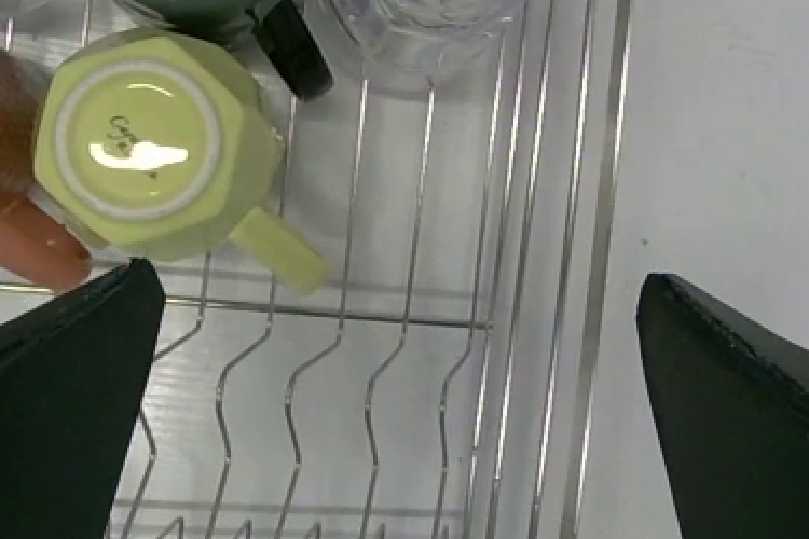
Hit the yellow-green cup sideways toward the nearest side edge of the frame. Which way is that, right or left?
left
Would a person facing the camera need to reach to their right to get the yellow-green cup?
yes
